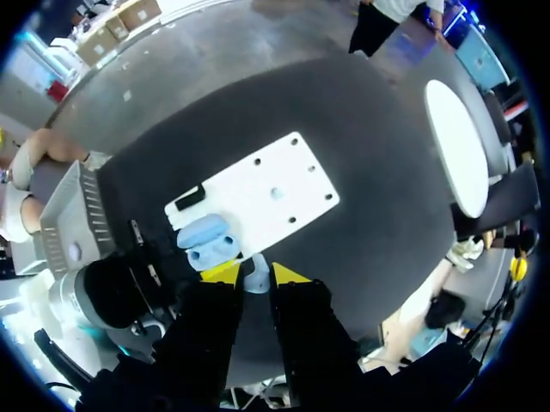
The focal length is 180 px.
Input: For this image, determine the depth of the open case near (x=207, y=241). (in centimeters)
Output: 14.8 cm
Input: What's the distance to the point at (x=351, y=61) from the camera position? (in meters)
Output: 0.356 m
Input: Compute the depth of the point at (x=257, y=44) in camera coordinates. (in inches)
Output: 45.3 in
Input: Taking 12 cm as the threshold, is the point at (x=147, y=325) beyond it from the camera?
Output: yes
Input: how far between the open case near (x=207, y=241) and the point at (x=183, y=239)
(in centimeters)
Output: 2.1 cm
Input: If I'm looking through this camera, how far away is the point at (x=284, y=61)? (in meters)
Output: 1.123 m
